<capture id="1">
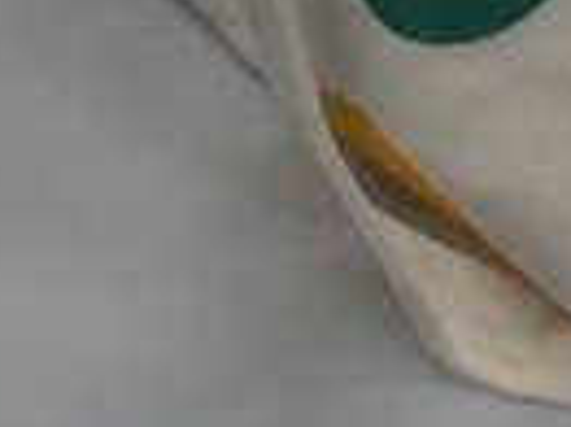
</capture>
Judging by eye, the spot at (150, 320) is 7.3 in from the camera.
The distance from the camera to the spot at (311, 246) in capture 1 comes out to 7.7 in.
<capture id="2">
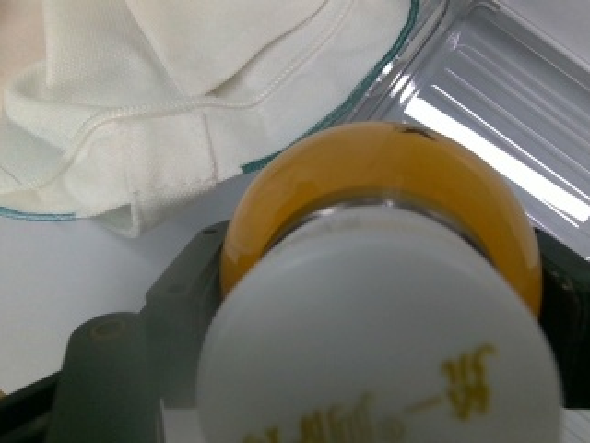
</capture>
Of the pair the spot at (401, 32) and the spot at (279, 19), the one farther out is the spot at (279, 19).
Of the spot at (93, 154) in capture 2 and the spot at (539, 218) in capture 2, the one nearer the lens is the spot at (93, 154) in capture 2.
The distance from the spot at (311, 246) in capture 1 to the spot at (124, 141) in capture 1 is 1.8 in.
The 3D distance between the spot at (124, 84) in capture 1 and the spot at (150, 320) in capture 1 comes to 2.2 in.
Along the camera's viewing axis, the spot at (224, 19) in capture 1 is 8.3 in out.
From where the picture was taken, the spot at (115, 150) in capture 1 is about 8.0 in away.
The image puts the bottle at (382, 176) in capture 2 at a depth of 2.8 in.
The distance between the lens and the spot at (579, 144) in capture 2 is 7.4 in.
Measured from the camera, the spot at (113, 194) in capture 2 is 4.7 in away.
